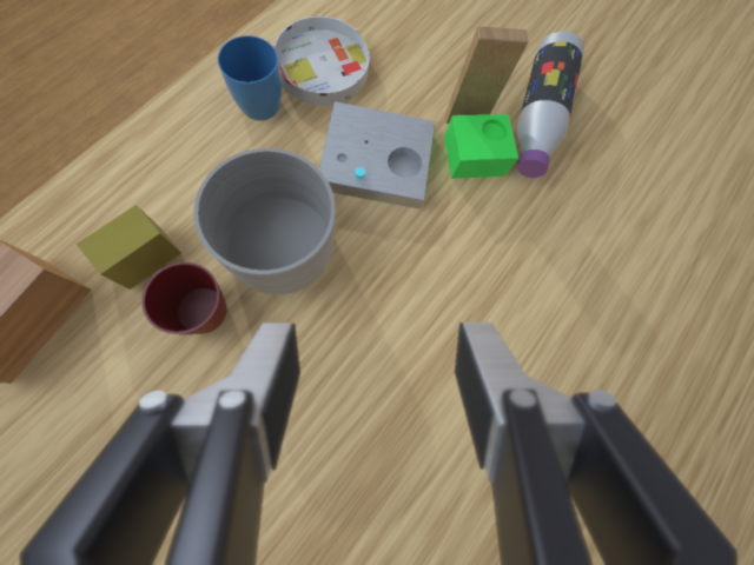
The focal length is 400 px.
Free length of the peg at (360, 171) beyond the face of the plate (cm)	0.7
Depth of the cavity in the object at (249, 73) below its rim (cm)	5.9
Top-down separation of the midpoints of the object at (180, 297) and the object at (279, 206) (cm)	9.6
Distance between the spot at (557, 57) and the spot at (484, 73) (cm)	11.1
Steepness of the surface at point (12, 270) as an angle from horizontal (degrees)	0
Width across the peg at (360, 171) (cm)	0.9
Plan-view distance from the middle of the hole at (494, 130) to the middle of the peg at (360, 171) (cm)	14.7
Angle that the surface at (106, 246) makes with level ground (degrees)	0
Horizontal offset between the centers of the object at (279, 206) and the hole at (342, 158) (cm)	10.7
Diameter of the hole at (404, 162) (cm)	3.6
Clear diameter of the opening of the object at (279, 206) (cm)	10.4
